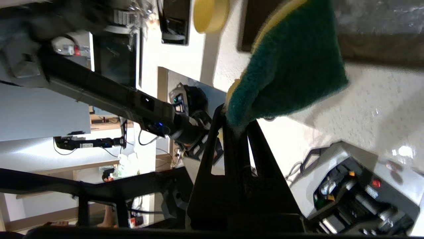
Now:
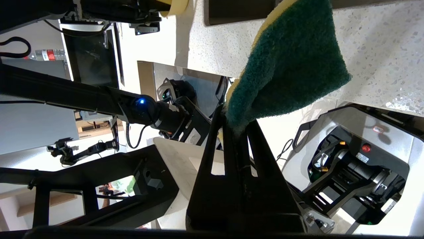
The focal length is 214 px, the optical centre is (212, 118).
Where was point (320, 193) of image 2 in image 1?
[324, 221]
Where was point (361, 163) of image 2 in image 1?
[369, 198]
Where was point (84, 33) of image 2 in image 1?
[112, 34]
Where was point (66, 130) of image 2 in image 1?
[80, 124]
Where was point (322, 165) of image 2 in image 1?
[328, 193]
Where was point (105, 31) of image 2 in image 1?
[132, 34]
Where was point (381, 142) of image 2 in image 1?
[392, 180]
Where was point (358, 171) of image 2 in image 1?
[365, 205]
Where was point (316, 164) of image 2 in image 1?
[322, 191]
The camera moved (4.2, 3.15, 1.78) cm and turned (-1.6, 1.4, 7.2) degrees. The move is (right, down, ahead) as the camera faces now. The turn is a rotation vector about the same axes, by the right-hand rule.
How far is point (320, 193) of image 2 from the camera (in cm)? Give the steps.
In image 1: (324, 221)
Lens distortion: small
Corrected for the turn = (324, 221) rotated by (1.6, -1.4, -7.2) degrees = (327, 198)
Disparity in x = 327 - 320 = 7 px, too small to triangulate
Estimated depth ≈ 87.5 cm
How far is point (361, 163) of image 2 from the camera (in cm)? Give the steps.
In image 1: (369, 198)
Lens distortion: small
Corrected for the turn = (369, 198) rotated by (1.6, -1.4, -7.2) degrees = (368, 171)
Disparity in y = 171 - 163 = 8 px, too small to triangulate
Estimated depth ≈ 83.8 cm
